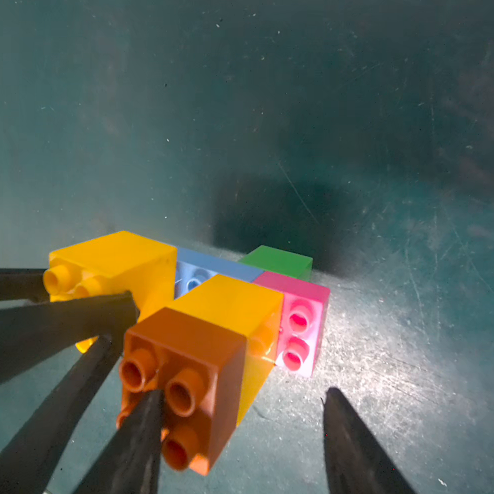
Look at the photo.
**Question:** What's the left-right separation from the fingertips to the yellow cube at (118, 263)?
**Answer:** left: 42mm

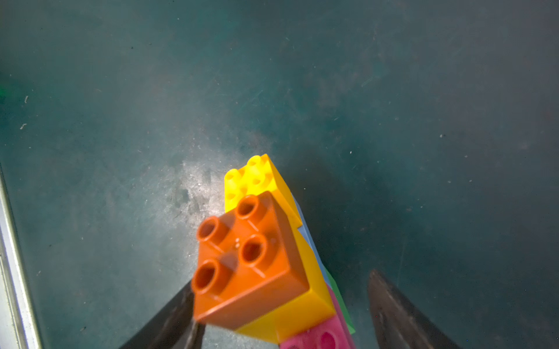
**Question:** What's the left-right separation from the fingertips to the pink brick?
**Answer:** right: 19mm

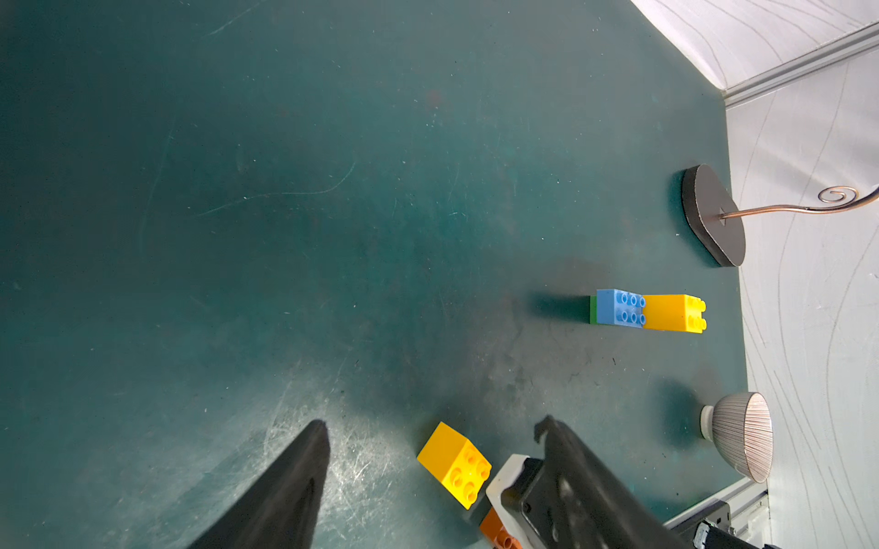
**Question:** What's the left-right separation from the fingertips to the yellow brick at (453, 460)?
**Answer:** right: 12mm

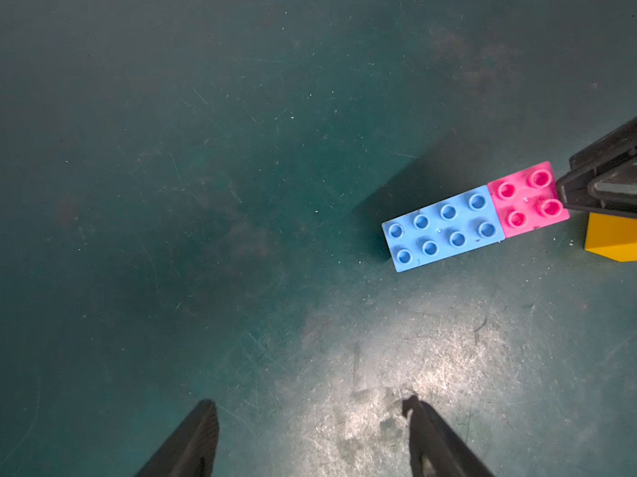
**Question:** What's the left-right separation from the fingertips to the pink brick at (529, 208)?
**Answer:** right: 119mm

